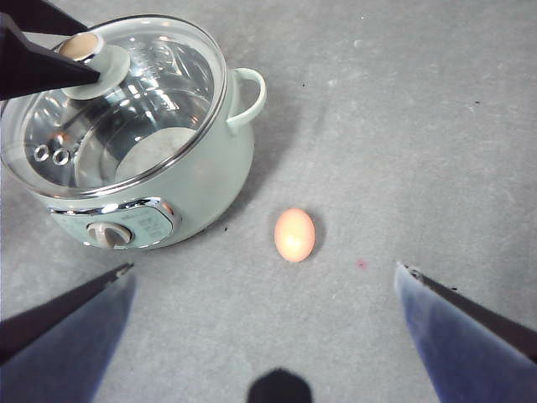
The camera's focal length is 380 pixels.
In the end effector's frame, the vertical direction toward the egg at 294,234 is down.
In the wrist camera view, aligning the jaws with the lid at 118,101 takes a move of 0.185 metres left and 0.019 metres up.
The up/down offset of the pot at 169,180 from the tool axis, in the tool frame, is 0.034 metres down.
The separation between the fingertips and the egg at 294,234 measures 0.252 metres.
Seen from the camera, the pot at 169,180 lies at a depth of 0.340 metres.
